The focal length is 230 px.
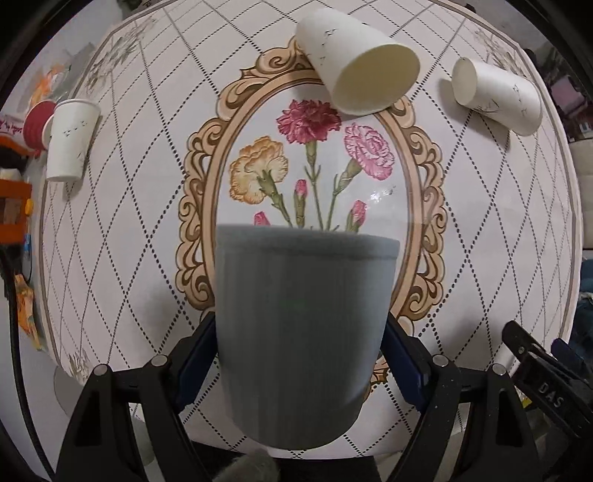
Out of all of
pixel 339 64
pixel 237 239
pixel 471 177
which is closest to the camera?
pixel 237 239

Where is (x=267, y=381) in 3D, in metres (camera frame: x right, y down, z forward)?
(-0.011, 0.048, 0.074)

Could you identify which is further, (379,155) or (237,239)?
(379,155)

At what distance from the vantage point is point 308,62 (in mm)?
151

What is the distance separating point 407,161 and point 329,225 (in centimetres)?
8.1

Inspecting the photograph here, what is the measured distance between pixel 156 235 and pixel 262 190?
0.098 meters

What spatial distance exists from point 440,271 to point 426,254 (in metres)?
0.019

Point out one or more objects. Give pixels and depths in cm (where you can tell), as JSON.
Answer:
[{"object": "grey ribbed cup", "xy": [302, 334], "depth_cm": 7.1}, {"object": "round table", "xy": [482, 260], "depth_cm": 15.1}, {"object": "red cup", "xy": [37, 128]}]

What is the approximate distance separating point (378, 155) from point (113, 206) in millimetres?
242

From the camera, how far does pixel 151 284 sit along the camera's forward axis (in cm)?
16.4

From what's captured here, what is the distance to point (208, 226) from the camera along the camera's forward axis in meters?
0.160

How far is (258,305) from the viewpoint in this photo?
0.072 meters

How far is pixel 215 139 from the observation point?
0.518 ft

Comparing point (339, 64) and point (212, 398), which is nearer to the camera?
point (339, 64)

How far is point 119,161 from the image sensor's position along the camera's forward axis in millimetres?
163

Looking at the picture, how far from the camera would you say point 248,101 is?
15.6 centimetres

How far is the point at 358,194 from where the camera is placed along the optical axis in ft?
0.506

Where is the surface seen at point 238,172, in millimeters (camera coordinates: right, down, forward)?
(-44, -58, 158)
